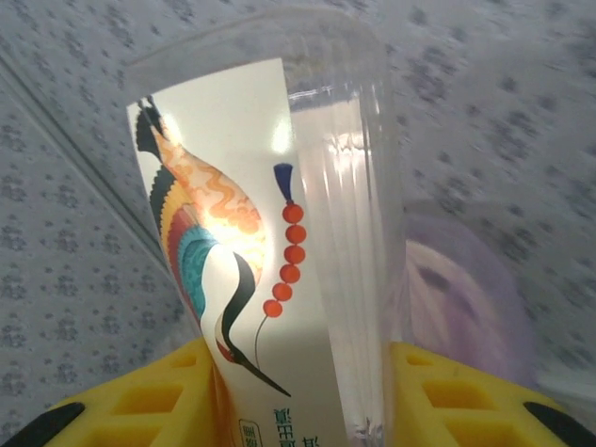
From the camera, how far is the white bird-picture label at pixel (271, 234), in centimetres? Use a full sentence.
The camera sees the white bird-picture label at pixel (271, 234) at a depth of 6.9 cm.
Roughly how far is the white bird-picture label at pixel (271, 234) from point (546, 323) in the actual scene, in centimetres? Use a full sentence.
In the real scene, the white bird-picture label at pixel (271, 234) and point (546, 323) are separated by 49.2 cm, point to point.
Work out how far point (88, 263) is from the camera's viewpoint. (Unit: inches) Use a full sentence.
From the lens, point (88, 263) is about 29.3 in away.
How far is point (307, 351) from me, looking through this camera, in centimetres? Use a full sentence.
Point (307, 351) is at a depth of 7.3 cm.
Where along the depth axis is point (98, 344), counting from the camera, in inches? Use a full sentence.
Looking through the camera, point (98, 344) is about 30.1 in away.
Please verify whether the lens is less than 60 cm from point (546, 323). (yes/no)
Yes
